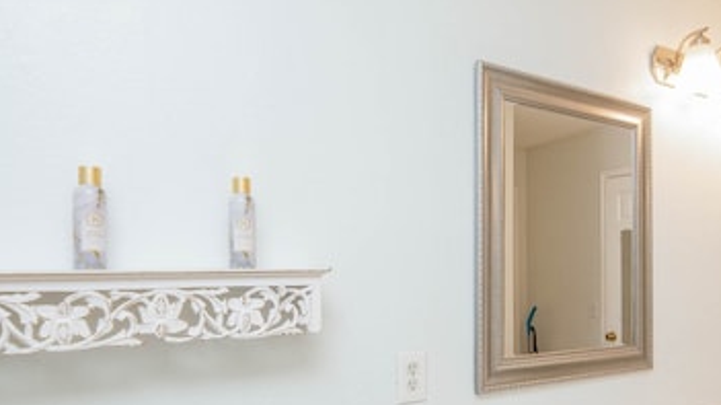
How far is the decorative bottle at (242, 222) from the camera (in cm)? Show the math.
Endpoints: (241, 175), (241, 269)
Actual span ≈ 17.6 cm
Apparent span = 269 - 175 = 94 px
Focal length ≈ 570 px
Distance = focal length × actual span / apparent span = 570 × 17.6 / 94 = 106.7 cm
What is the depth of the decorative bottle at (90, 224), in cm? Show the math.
Endpoints: (90, 166), (90, 270)
Actual span ≈ 17.2 cm
Apparent span = 270 - 166 = 104 px
Distance = focal length × actual span / apparent span = 570 × 17.2 / 104 = 94.3 cm
